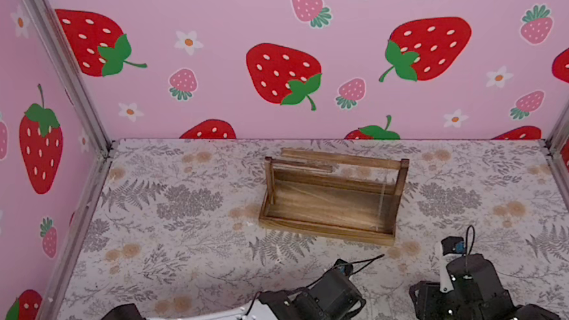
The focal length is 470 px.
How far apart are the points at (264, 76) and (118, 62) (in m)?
0.33
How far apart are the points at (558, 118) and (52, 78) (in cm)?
122.8
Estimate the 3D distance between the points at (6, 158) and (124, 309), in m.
0.57
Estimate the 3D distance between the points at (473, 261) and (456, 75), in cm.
57.6
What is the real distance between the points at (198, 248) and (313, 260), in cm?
25.3
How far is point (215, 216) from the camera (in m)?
1.09
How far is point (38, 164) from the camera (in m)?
0.98
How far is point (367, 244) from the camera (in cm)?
104.2
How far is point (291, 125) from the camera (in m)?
1.23
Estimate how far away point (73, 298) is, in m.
0.97
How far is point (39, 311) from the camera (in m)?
0.99
